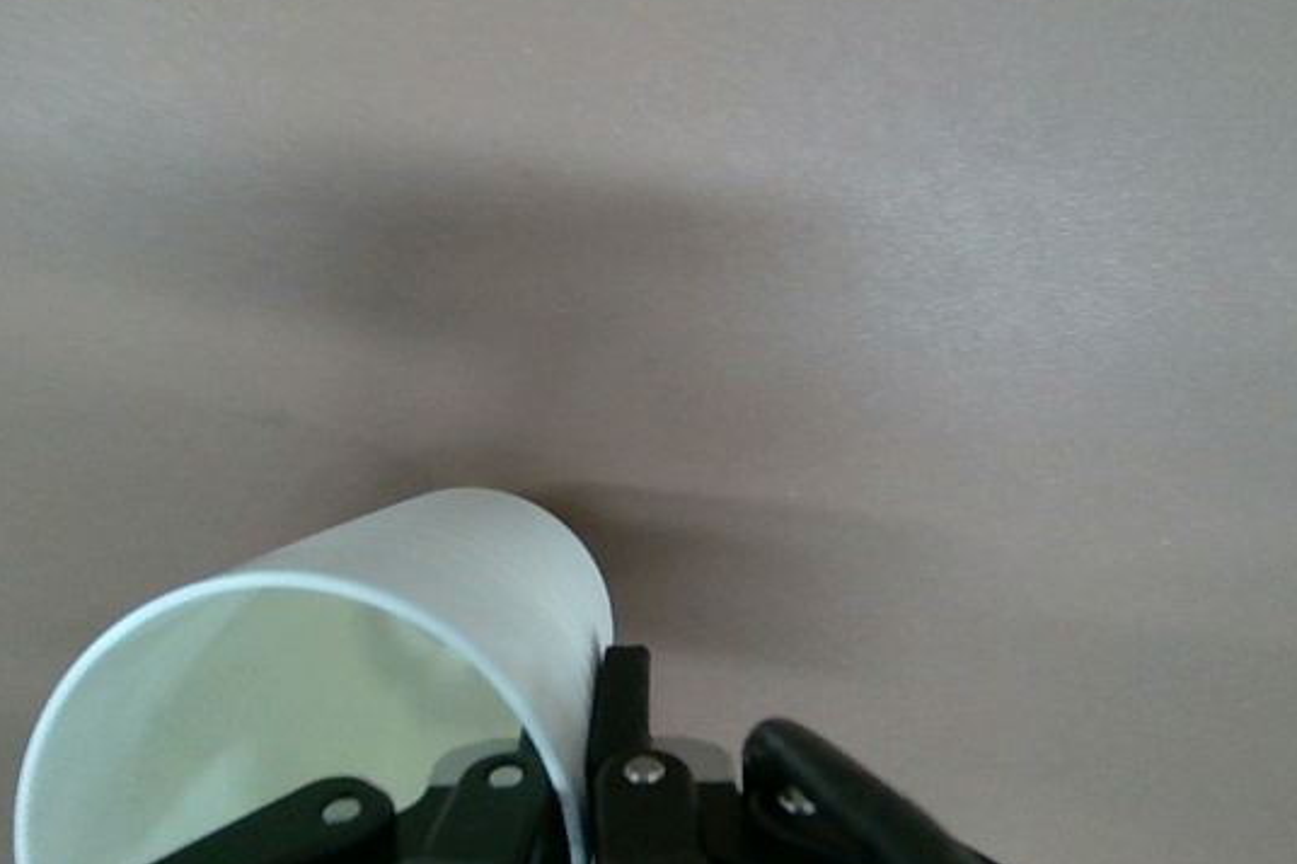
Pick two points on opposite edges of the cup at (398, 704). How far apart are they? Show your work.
Real size ~ 6.9 cm
Endpoints: (46, 706), (588, 703)
Apparent size = sqrt((588 - 46)**2 + (706 - 703)**2) = 542 px
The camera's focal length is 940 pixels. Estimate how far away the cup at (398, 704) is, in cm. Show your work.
Distance = focal length * real size / apparent size = 940 * 6.9 / 542 = 12.0 cm
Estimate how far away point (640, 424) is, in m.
0.206
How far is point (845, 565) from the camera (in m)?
0.206
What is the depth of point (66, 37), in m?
0.207
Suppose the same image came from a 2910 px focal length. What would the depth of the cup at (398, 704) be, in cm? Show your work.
Distance = focal length * real size / apparent size = 2910 * 6.9 / 542 = 37.0 cm
